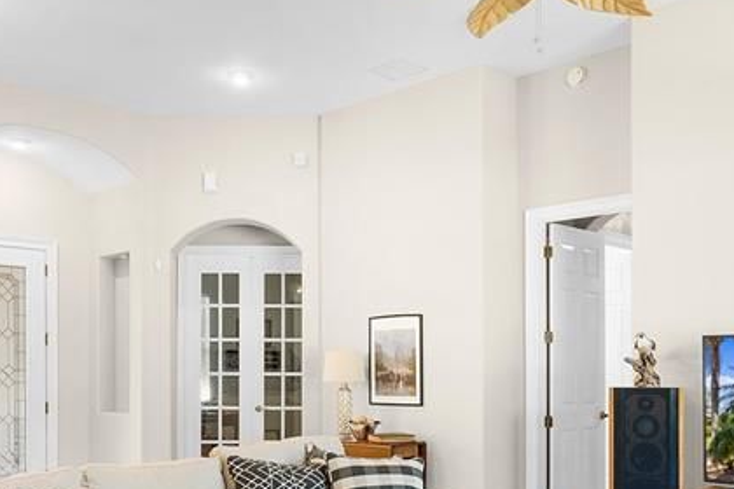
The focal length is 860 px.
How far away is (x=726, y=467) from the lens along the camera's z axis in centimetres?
427

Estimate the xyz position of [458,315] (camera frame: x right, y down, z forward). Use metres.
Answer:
(0.63, 0.50, 5.92)

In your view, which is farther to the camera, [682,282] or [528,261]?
[528,261]

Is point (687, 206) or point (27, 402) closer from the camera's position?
point (687, 206)

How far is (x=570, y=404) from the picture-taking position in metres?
6.24

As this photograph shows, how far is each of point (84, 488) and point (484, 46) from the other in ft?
12.4

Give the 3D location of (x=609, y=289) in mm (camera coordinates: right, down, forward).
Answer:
(1958, 388, 7053)

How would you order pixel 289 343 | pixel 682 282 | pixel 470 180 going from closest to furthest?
1. pixel 682 282
2. pixel 470 180
3. pixel 289 343

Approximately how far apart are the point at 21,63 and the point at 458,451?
3.90m

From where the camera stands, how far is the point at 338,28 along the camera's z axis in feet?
17.6

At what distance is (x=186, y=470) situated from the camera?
3489 millimetres

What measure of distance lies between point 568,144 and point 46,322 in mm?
4453

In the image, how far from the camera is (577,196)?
594 centimetres

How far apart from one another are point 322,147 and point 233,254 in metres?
1.19

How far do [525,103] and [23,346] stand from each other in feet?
14.5

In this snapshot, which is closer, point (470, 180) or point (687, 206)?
point (687, 206)

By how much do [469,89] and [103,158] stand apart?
2875 mm

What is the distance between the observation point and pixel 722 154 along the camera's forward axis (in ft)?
15.8

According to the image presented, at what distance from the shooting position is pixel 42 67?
598 centimetres

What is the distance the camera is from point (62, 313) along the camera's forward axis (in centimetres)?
733

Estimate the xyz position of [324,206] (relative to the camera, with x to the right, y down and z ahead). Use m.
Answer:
(-0.34, -0.26, 6.92)

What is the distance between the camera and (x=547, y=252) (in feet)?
20.2

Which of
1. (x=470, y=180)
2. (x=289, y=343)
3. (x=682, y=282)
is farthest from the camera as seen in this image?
(x=289, y=343)
